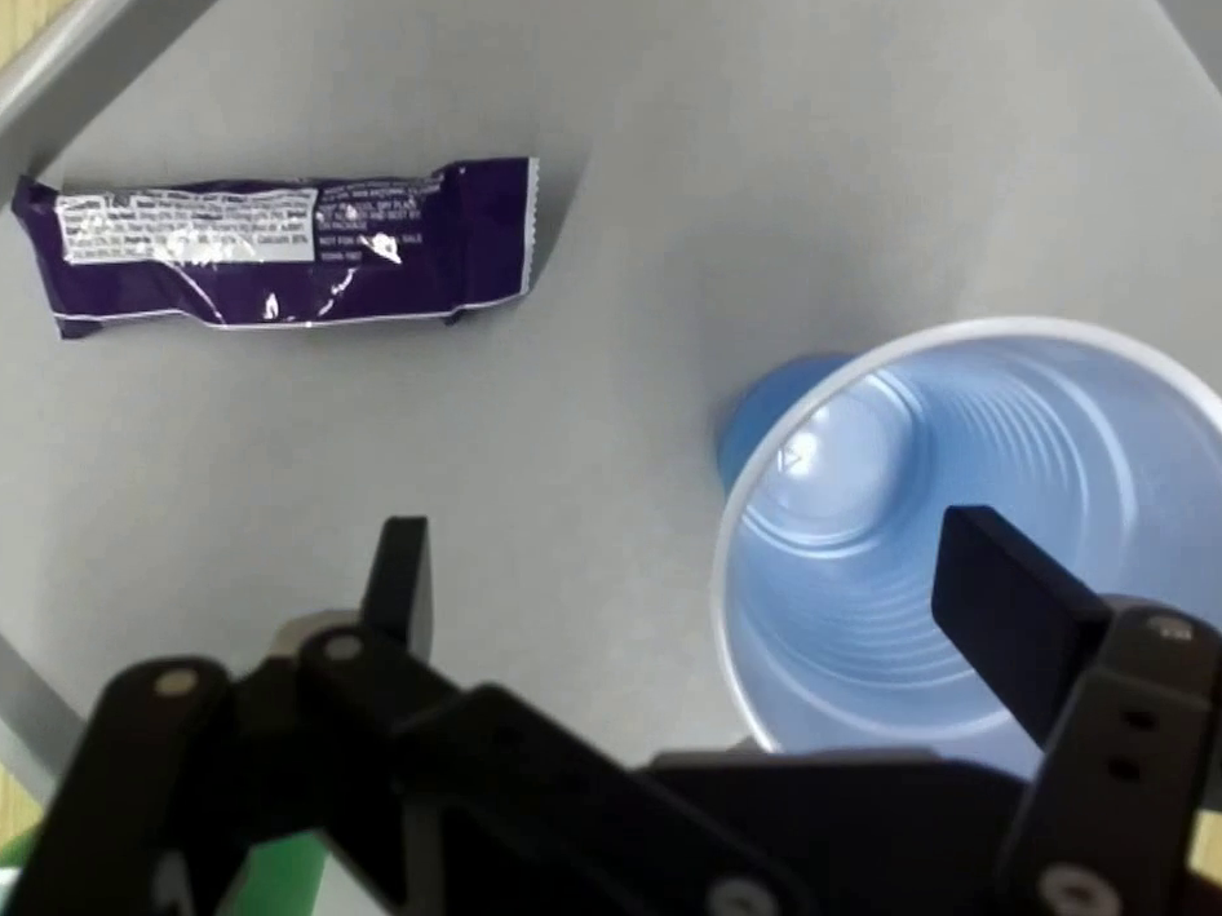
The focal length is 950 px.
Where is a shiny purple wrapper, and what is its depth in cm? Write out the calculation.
Pixel: (383, 278)
Opposite edges: (35, 254), (533, 241)
Size in pixels = √((533 − 35)² + (254 − 241)²) = 498 px
True size ≈ 13.7 cm
Depth = focal length × true size ÷ size in pixels = 950 × 13.7 ÷ 498 = 26.1 cm
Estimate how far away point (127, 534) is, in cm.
29.7
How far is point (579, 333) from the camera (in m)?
0.275
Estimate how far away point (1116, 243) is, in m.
0.259
